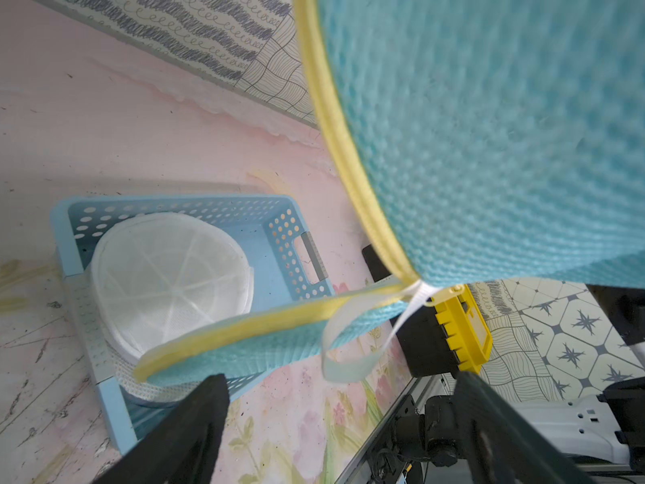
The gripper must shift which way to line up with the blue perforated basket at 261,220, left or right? Left.
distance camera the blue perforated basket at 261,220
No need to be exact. 483 mm.
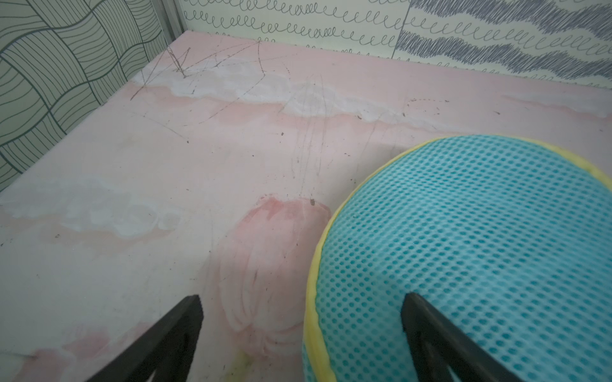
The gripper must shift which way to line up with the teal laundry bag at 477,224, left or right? Right.
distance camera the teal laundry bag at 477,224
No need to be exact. 105 mm.
